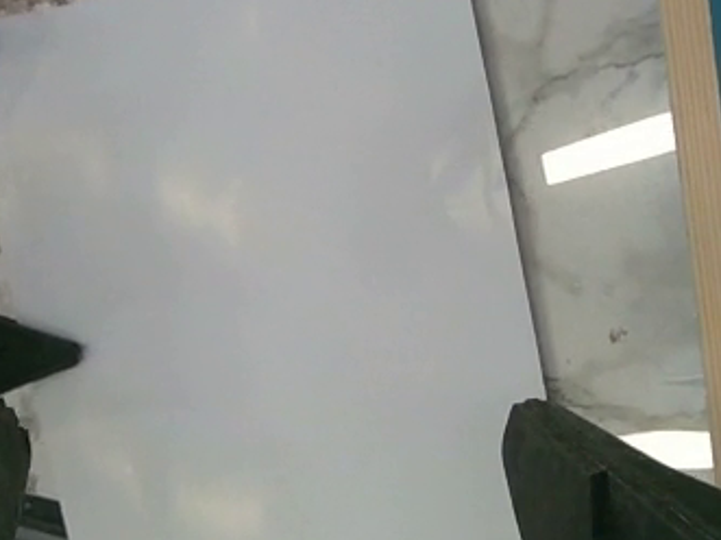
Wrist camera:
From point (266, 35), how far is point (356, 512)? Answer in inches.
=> Around 9.2 in
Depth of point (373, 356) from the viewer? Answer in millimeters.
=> Around 391 mm
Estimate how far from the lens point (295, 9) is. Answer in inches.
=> Around 15.7 in
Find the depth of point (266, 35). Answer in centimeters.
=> Around 41.4 cm
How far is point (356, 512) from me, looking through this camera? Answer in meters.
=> Around 0.404 m
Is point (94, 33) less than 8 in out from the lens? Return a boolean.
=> False
